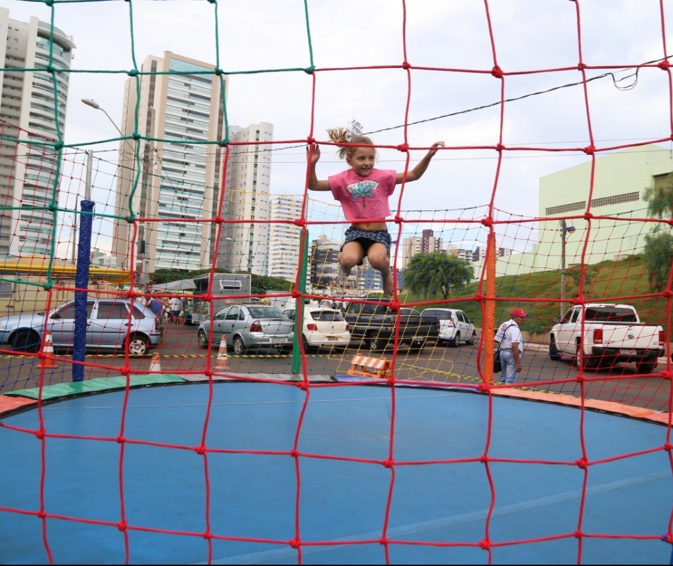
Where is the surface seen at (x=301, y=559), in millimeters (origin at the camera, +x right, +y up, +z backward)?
(-101, -794, -1604)

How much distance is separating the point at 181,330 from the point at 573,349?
7.75 m

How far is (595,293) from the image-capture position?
19312 mm

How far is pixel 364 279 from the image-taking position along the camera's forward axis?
19.4 ft

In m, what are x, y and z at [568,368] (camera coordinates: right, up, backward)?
(3.97, -1.46, -9.52)

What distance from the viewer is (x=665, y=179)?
20.8 meters

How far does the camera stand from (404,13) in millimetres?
2061

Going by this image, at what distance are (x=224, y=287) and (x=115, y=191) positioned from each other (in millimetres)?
5768

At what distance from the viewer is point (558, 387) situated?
24.6 ft

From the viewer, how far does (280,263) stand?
7809mm

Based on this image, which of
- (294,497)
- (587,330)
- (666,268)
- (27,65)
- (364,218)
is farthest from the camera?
(27,65)

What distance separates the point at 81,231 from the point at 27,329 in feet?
15.0

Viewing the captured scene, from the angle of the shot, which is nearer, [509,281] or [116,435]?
[116,435]

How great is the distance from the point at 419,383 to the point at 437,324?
4767mm

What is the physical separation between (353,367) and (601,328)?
349 cm

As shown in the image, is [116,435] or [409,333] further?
[409,333]

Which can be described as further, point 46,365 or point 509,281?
point 509,281

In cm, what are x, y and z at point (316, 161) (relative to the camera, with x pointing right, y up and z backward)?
(-9, 54, -245)

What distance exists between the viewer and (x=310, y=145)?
6.88 feet

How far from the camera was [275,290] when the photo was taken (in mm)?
13852

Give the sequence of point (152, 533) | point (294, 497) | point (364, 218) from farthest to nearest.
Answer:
point (364, 218)
point (294, 497)
point (152, 533)

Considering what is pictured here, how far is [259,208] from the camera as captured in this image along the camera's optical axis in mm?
6035

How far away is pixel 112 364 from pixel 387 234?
5.80 meters
